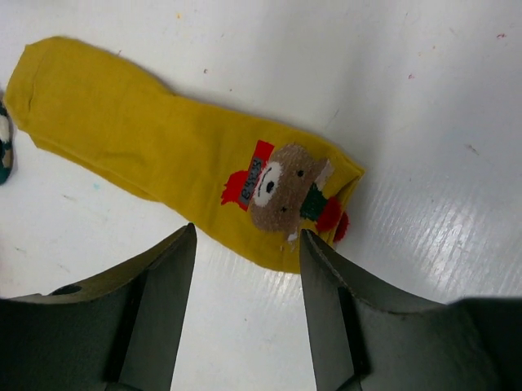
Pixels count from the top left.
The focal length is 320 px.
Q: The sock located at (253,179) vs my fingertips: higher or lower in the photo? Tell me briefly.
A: The sock located at (253,179) is higher in the photo.
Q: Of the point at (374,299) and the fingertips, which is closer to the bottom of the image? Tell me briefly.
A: The point at (374,299) is nearer the bottom of the image than the fingertips.
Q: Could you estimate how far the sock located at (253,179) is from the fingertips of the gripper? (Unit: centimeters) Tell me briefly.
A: Approximately 5.3 centimeters.
